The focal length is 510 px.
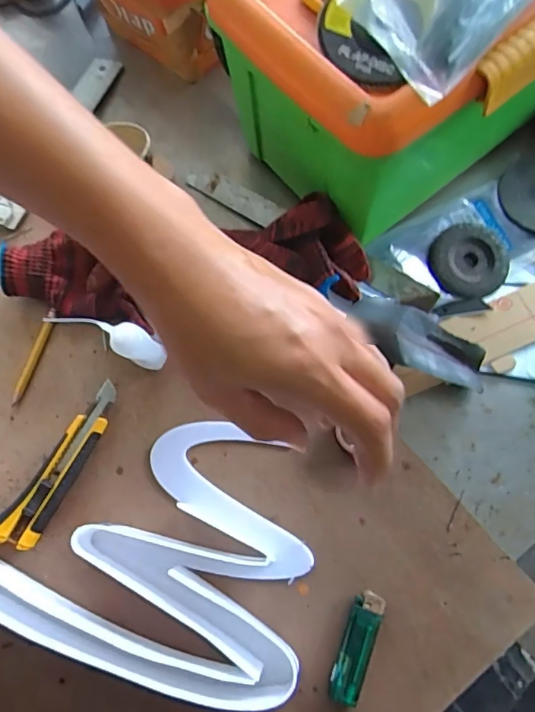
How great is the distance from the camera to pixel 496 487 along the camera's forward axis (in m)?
0.449

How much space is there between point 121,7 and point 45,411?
0.446 m

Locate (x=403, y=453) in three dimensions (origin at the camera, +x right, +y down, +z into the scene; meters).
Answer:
(0.119, 0.085, 0.445)

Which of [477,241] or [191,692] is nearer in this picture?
[191,692]

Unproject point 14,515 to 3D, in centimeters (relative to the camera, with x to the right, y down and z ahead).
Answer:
(-21.6, 13.6, 43.5)

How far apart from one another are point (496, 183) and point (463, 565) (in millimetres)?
381

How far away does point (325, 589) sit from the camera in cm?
41.6

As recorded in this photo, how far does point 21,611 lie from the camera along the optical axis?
0.400m

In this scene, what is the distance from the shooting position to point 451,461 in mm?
457

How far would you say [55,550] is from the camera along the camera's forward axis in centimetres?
44.6

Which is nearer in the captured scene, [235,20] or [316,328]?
[316,328]

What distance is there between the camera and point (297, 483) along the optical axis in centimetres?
44.4

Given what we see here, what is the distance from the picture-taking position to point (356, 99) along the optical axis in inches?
13.55

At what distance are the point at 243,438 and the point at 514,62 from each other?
1.170 feet

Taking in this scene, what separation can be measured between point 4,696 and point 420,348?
1.473ft

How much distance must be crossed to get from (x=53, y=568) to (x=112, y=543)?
0.179 ft

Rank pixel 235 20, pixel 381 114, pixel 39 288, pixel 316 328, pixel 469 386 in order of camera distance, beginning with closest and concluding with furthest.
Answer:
1. pixel 316 328
2. pixel 381 114
3. pixel 235 20
4. pixel 469 386
5. pixel 39 288

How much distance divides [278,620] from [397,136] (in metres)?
0.381

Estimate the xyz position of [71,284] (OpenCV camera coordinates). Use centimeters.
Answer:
(-19.0, -6.9, 49.2)

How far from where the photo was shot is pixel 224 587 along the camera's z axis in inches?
16.58

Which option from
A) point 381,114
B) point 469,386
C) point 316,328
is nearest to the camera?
point 316,328

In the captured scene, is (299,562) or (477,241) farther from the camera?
(477,241)

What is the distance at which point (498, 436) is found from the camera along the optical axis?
45.9 cm
